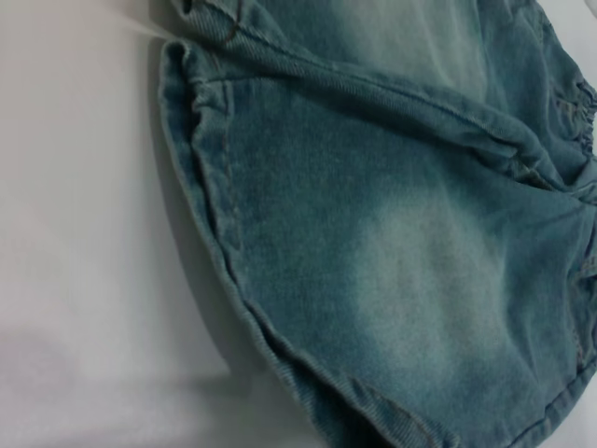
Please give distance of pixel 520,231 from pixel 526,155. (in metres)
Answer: About 0.069 metres
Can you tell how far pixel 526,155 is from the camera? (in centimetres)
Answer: About 30.9 centimetres
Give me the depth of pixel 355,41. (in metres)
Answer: About 0.255 metres
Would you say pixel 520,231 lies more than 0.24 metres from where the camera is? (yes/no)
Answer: Yes
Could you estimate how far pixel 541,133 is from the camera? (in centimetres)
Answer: About 40.8 centimetres
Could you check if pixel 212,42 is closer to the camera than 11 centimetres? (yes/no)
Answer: No
